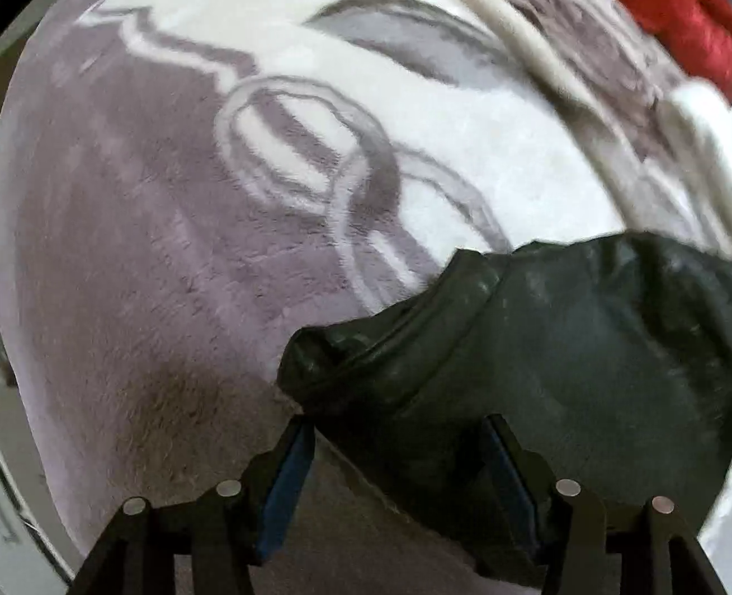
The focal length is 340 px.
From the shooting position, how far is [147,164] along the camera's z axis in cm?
16.3

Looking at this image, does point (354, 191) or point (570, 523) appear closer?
point (570, 523)

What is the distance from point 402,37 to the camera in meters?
0.220

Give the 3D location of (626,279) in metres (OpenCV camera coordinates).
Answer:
(0.170, -0.016, 0.179)

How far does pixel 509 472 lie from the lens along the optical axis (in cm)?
8.1

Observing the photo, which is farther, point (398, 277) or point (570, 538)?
point (398, 277)

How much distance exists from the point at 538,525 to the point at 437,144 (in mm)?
205

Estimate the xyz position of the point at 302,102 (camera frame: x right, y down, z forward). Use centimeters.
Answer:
(-4.2, -12.3, 18.9)

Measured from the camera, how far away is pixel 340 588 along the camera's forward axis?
12.9cm

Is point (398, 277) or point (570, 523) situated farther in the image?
point (398, 277)

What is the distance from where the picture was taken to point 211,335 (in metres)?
0.151

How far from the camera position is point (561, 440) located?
5.57 inches

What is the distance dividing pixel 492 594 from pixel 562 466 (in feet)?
0.317

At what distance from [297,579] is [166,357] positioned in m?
0.128

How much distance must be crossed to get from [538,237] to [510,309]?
77 mm

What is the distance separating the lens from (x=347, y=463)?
0.487 ft

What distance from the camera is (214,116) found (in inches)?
6.94

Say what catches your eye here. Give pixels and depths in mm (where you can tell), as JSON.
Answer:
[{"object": "black leather garment", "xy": [549, 353], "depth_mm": 155}, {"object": "red garment", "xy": [678, 12]}]
